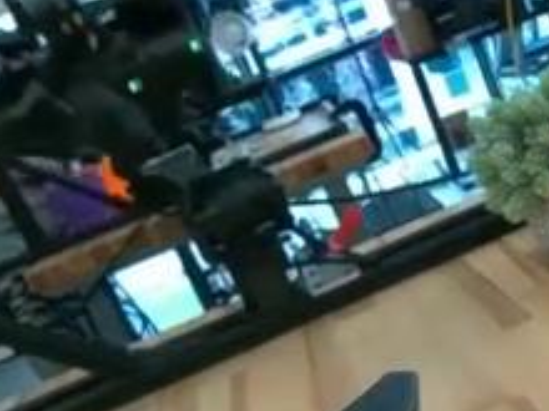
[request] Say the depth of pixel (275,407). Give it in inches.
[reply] 23.6 in
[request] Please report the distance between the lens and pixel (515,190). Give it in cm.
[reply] 60.7 cm
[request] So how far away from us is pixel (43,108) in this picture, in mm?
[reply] 628 mm
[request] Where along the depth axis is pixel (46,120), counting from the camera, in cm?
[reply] 63.0 cm
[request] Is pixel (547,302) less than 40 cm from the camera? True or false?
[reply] false
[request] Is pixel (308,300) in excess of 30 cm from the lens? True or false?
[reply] true
